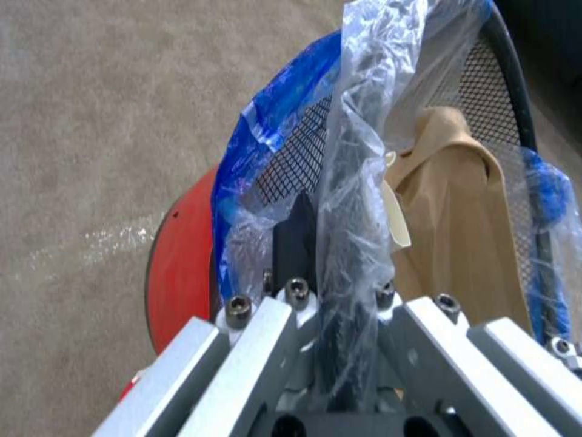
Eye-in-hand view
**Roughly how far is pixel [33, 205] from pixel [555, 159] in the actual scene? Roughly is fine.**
Around 172 cm.

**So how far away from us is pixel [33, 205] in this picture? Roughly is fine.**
The camera is 48 cm from pixel [33, 205].

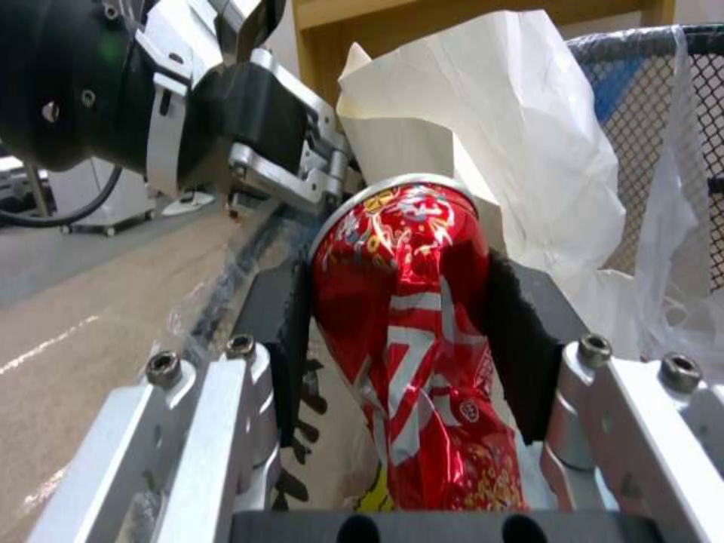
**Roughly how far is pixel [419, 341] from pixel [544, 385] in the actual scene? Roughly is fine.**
Around 3 cm.

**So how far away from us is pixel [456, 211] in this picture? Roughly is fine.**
The camera is 11 cm from pixel [456, 211].

